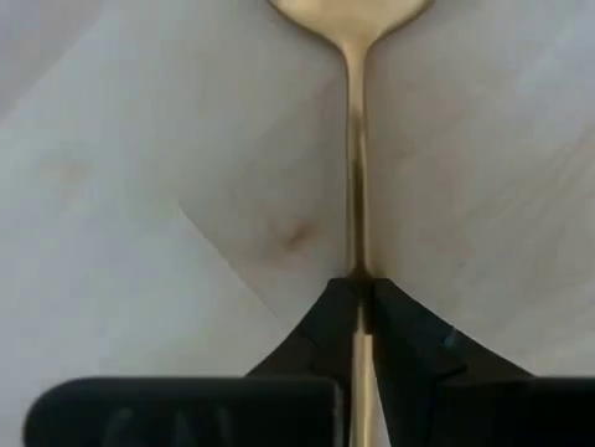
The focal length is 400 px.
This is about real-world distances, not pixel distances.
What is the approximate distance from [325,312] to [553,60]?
0.072m

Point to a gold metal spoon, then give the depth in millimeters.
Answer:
(355, 149), 93 millimeters

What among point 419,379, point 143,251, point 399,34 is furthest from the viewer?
point 143,251

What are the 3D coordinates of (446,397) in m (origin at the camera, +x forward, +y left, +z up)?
(0.053, -0.020, -0.024)

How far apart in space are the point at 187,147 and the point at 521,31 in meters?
0.079

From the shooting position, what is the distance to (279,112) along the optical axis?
93 millimetres

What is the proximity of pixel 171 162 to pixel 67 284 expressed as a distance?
0.048 m

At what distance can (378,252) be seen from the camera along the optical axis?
0.325 feet

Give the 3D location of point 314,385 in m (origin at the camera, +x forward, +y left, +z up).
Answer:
(0.034, -0.001, -0.014)

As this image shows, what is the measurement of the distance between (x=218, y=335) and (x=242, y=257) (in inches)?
0.97

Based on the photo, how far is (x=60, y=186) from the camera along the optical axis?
0.349 feet

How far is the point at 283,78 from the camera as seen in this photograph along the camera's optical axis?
9.1cm

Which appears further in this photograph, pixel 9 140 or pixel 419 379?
pixel 9 140

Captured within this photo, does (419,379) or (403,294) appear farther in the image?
(403,294)

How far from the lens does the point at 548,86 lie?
8.3cm

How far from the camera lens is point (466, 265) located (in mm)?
96

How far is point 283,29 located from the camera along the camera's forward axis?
0.088 metres

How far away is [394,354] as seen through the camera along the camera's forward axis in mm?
75
